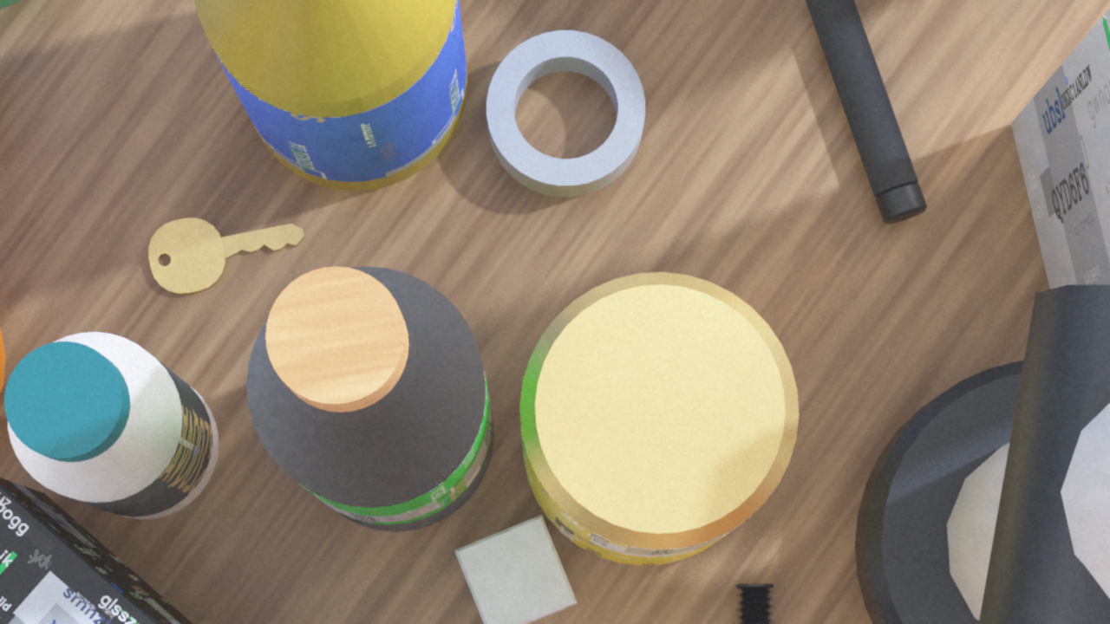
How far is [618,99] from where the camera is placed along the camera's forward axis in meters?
0.767

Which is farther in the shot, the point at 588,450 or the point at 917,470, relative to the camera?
the point at 917,470

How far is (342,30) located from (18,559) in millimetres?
173

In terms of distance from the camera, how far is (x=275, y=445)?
2.051ft

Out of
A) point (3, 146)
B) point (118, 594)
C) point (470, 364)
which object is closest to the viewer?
point (470, 364)

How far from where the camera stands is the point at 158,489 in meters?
0.706

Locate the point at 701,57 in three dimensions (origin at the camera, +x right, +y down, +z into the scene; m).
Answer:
(0.046, -0.080, 0.789)

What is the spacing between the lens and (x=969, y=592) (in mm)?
716

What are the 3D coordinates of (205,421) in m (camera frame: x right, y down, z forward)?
(-0.103, 0.032, 0.743)

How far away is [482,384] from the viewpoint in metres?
0.634

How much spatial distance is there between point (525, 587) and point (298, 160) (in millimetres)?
144

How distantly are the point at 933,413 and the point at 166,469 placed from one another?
0.223 metres

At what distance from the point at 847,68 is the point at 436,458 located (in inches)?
8.74

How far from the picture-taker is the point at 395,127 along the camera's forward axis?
2.329ft

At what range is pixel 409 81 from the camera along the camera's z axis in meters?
0.674

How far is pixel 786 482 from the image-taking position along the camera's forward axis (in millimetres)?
770

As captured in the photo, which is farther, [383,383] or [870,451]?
[870,451]
